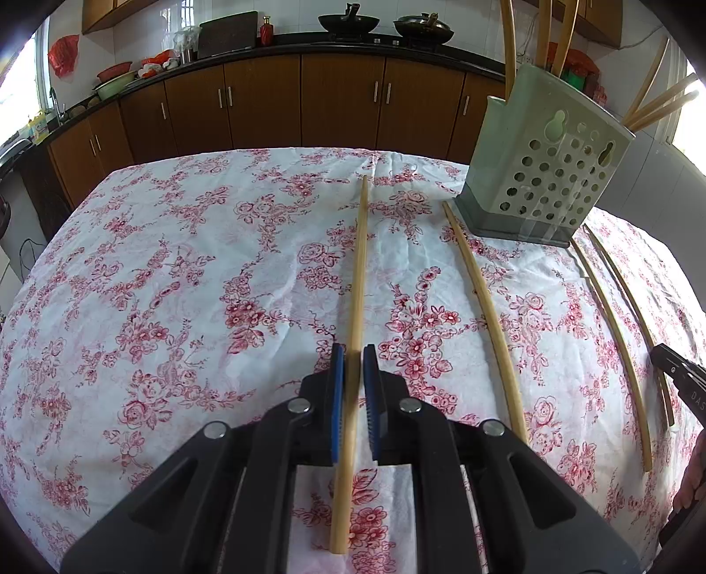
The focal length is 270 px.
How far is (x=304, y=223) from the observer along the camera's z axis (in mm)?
193

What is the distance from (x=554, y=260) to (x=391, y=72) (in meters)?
1.187

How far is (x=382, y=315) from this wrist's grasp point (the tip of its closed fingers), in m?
0.031

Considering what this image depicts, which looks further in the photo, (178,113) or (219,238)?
(178,113)

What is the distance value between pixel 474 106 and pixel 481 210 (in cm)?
125.6

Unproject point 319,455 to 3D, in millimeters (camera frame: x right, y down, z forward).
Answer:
(-8, 44, 61)

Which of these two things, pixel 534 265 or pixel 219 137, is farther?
pixel 219 137

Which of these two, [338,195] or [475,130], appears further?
[475,130]

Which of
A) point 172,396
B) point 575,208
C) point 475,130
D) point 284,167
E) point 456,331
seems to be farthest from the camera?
point 475,130

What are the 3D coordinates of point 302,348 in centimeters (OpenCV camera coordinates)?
(-2.4, 3.0, 13.2)

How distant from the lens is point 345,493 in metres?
0.088

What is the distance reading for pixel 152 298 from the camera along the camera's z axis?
0.142m

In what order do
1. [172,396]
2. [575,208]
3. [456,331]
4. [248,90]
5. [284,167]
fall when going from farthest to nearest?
[248,90] → [284,167] → [575,208] → [456,331] → [172,396]

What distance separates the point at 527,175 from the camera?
0.510 feet

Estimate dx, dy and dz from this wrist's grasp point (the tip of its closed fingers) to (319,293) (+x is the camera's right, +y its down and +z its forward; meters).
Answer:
(-0.018, -0.032, 0.024)

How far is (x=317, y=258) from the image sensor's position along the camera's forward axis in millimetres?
172

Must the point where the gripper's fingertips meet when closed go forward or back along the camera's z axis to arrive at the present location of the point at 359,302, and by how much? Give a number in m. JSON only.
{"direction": "forward", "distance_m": 0.019}

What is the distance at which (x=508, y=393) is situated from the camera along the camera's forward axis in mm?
118

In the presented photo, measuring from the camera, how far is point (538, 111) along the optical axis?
112 millimetres

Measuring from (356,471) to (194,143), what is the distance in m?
1.627

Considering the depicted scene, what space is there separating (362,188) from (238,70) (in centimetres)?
125.5

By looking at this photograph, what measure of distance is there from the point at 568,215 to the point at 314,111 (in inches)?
48.93

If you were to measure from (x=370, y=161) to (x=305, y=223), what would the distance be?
126 millimetres

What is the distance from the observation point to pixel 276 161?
10.21 inches

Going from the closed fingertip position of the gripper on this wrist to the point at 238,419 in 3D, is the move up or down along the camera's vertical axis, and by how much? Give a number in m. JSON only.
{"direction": "down", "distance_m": 0.025}

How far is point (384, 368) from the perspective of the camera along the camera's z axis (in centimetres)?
12.9

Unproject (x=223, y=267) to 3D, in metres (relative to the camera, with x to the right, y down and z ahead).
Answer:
(-0.083, -0.013, 0.162)
